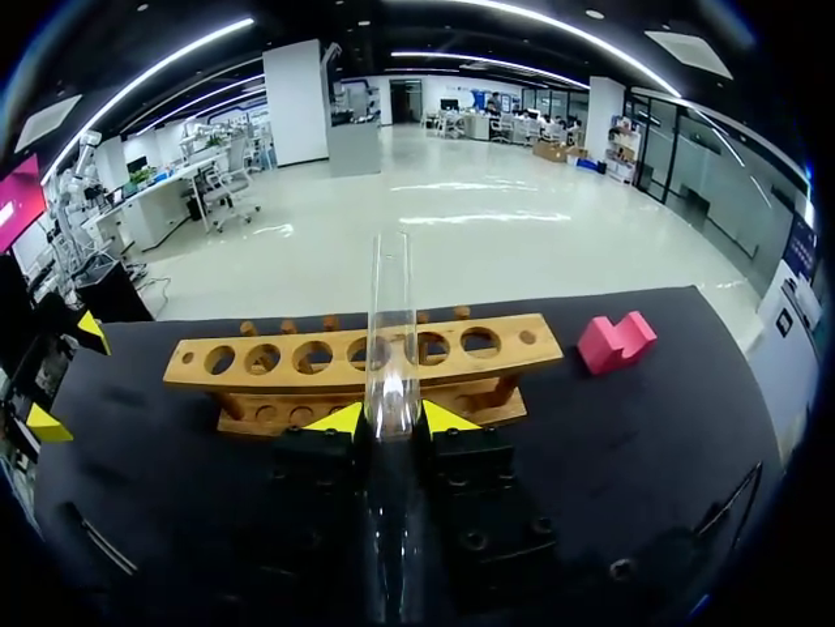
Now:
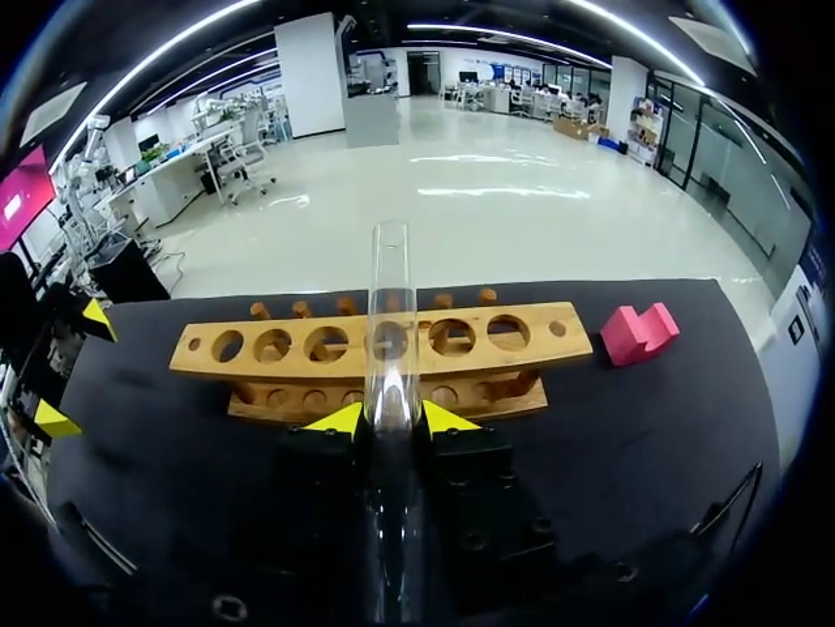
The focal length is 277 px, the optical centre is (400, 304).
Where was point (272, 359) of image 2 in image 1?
[262, 372]
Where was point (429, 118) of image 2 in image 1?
[411, 146]
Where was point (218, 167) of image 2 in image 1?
[204, 194]
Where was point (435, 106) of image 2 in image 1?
[416, 134]
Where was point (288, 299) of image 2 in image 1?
[274, 321]
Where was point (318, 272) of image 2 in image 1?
[302, 301]
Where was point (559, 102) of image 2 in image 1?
[537, 126]
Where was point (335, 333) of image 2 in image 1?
[321, 348]
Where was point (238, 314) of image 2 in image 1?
[227, 332]
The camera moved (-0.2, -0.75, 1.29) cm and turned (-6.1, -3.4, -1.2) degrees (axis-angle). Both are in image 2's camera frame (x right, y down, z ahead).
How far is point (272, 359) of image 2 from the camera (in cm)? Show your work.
In image 1: (262, 372)
Lens distortion: too large to triangulate
Depth ≈ 14.6 cm
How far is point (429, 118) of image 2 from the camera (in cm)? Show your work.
In image 1: (411, 146)
Lens distortion: too large to triangulate
Depth ≈ 415.7 cm
